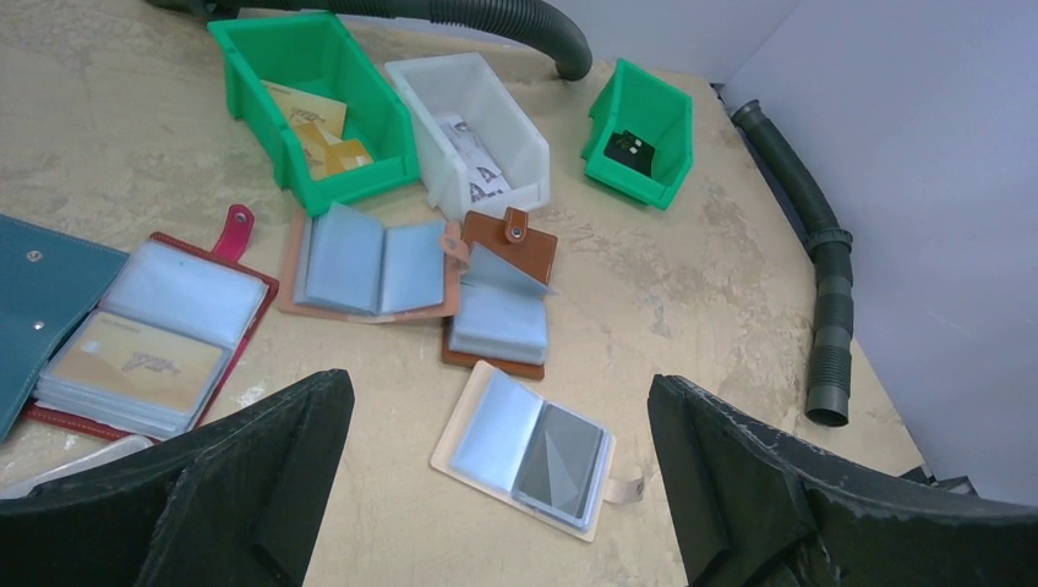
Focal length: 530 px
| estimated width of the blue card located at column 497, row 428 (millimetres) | 55 |
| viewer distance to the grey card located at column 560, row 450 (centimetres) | 47.0 |
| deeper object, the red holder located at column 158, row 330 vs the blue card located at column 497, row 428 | blue card |
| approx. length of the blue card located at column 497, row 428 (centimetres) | 9.1 |
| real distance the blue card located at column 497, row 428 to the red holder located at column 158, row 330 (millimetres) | 274 |
